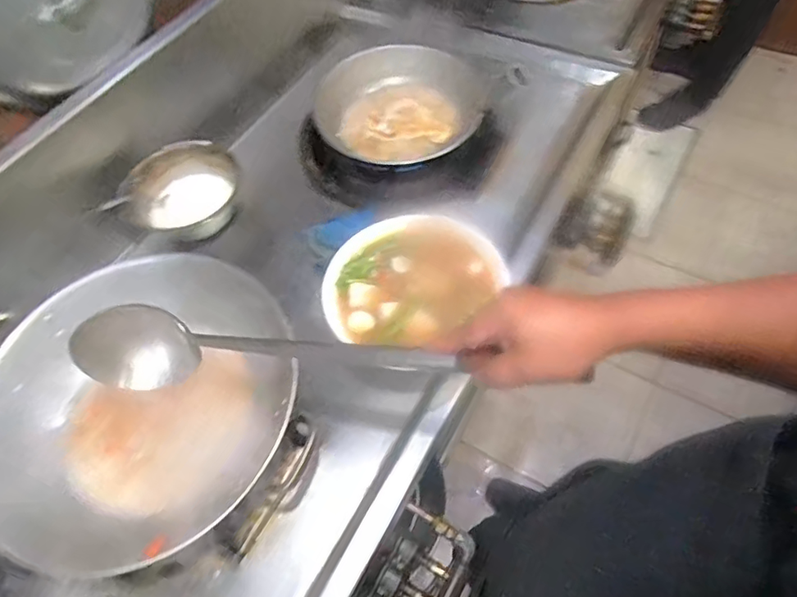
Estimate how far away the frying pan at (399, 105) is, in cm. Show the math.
Endpoints: (312, 106), (485, 105)
Real span ≈ 29.7 cm
Apparent span = sqrt((485 - 312)^2 + (106 - 105)^2) = 173 px
Focal length ≈ 540 px
Depth = focal length * real span / apparent span = 540 * 29.7 / 173 = 92.7 cm
